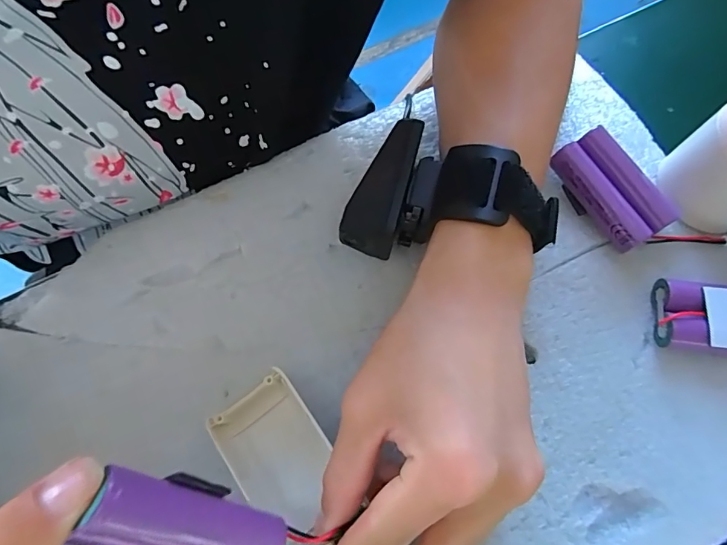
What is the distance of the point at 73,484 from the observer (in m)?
0.131

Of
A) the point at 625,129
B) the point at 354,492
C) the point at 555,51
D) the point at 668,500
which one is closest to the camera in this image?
the point at 354,492

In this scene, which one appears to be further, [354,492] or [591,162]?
[591,162]

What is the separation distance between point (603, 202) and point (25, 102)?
27.4 cm

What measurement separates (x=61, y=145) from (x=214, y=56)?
79mm

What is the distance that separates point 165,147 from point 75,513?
0.169 metres

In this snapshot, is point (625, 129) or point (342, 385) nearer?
point (342, 385)

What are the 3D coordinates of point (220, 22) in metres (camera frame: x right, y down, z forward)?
(-0.065, -0.115, 0.212)

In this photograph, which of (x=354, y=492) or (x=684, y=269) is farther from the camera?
(x=684, y=269)

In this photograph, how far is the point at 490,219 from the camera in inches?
7.45

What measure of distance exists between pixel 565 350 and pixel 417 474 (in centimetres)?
12.1

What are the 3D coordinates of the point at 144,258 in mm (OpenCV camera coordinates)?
(-117, -7, 248)

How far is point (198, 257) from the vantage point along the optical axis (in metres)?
0.249

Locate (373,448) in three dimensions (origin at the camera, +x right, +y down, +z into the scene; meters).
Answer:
(0.004, 0.066, 0.167)

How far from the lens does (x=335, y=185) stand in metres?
0.259

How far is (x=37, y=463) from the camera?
221 mm

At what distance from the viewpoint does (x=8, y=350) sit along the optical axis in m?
0.239

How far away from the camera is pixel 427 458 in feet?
0.471

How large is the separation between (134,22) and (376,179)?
120 mm

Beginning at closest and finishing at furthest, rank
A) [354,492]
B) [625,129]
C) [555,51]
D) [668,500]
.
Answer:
[354,492] < [668,500] < [555,51] < [625,129]

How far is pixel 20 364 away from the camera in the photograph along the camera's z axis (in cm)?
23.7

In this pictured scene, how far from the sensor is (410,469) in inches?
5.85

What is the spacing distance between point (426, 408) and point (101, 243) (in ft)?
0.656
